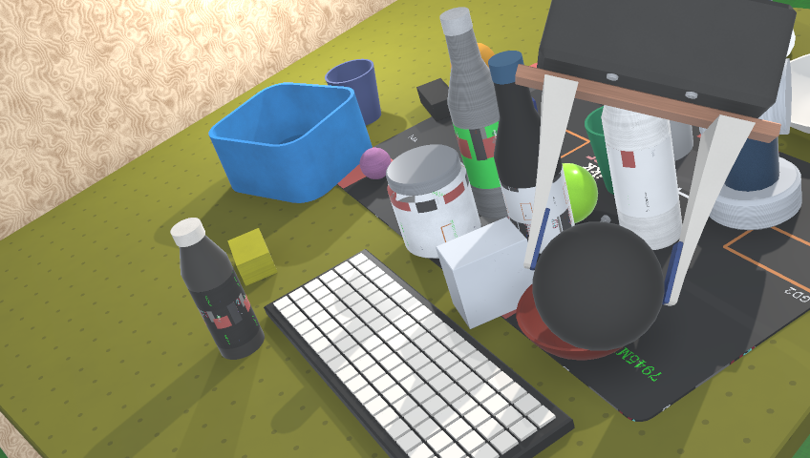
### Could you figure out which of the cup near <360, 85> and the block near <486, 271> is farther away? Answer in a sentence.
Between the cup near <360, 85> and the block near <486, 271>, the object deeper in the scene is the cup.

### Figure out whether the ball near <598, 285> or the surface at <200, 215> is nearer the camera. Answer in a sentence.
In the comparison between the surface at <200, 215> and the ball near <598, 285>, the closer to the camera is the ball near <598, 285>.

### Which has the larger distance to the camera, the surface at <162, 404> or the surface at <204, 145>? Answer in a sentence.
Checking the surface at <162, 404> against the surface at <204, 145>, the farther from the camera turns out to be the surface at <204, 145>.

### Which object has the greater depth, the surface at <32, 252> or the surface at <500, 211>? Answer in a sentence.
Seen from the camera, of the surface at <32, 252> and the surface at <500, 211> the further one is the surface at <32, 252>.

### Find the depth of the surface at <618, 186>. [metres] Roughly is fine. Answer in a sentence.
The camera is separated from the surface at <618, 186> by 0.87 m.

